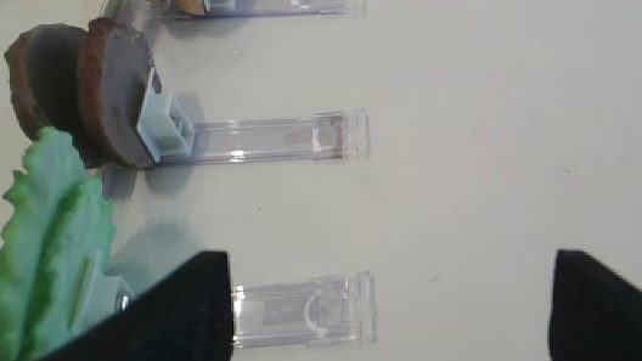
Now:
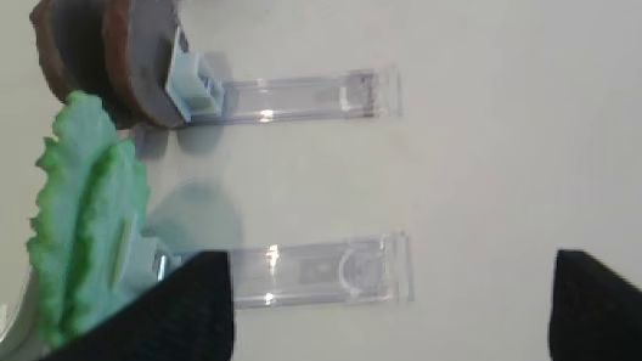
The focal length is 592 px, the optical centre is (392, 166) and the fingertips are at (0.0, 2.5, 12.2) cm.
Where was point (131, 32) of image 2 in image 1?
[106, 71]
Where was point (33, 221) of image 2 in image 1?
out of view
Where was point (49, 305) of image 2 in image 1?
[7, 340]
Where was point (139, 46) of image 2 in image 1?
[112, 86]
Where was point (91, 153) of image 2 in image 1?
[59, 188]
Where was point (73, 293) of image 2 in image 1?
[32, 329]
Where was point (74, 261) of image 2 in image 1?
[35, 297]
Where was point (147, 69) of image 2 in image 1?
[119, 109]
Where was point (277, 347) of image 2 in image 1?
out of view
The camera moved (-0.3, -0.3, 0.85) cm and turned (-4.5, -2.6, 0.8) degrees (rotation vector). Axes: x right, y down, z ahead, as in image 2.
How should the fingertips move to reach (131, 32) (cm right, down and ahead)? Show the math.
Same point in image 1: (106, 71)
Lens distortion: small
Without the rotation = (106, 71) rotated by (4.5, 2.6, -0.8) degrees = (133, 29)
Disparity in y = 29 - 32 = -3 px, too small to triangulate
Depth by eye ~ 31.8 cm
Right of the camera ~ -13.9 cm
Down from the camera ~ -7.1 cm
Offset = (right, down, depth) - fingertips = (-13.9, -7.1, 31.8) - (0.0, 2.5, 12.2) = (-13.9, -9.6, 19.6) cm
Between the fingers? no
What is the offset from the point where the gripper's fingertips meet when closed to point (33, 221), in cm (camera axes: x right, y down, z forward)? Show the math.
Same point in image 1: out of view, so can't triangulate
Depth by eye ~ 21.9 cm
Right of the camera ~ -13.1 cm
Down from the camera ~ 2.0 cm
Offset = (right, down, depth) - fingertips = (-13.1, 2.0, 21.9) - (0.0, 2.5, 12.2) = (-13.1, -0.5, 9.7) cm
Between the fingers? no
